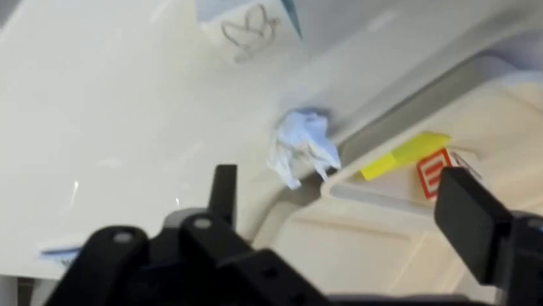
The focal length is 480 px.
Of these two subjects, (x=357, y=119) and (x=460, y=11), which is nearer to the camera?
(x=460, y=11)

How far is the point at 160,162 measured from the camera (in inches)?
11.83

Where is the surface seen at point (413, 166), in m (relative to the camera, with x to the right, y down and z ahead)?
(0.104, 0.010, 0.354)

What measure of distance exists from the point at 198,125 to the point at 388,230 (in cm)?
25.2

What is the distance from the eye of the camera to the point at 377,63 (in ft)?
0.82

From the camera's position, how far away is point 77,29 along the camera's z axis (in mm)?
194

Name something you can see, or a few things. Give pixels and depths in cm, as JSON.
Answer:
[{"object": "yellow slip", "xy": [405, 156], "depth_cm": 30.7}, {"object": "tray", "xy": [525, 157], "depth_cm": 38.2}]

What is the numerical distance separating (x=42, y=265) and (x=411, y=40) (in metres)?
0.38

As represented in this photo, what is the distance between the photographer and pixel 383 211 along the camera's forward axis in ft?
1.20

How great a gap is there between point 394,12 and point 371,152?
81 millimetres

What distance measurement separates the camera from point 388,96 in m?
0.28

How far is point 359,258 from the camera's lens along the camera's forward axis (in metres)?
0.45

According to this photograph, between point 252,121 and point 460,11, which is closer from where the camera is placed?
point 460,11

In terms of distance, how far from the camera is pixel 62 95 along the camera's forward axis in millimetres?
228

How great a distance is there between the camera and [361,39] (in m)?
0.23

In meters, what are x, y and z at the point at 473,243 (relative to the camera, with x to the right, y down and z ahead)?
(0.059, 0.026, 0.142)

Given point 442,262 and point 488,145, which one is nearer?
point 488,145

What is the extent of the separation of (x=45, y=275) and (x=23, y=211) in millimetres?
159
